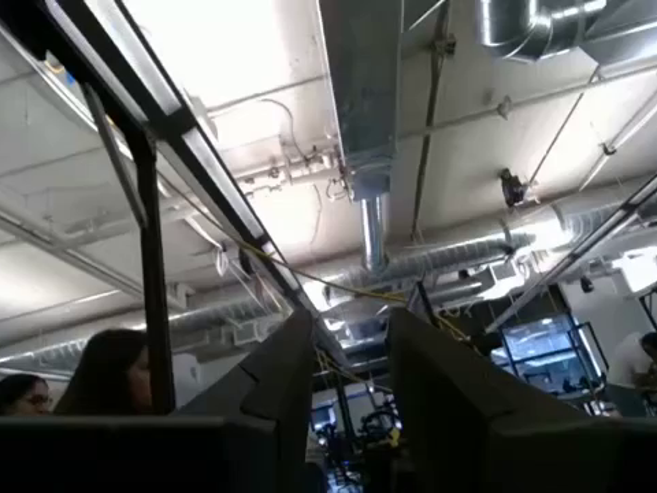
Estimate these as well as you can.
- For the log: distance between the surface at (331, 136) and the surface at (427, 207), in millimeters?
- 1532 mm
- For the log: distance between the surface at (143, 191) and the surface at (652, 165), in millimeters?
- 4824 mm
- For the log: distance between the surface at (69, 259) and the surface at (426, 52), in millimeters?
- 2933 mm
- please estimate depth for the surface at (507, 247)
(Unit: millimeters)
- 4731 mm
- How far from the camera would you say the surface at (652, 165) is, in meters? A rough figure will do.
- 4.27 m
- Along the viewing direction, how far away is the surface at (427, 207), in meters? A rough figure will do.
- 4.31 m
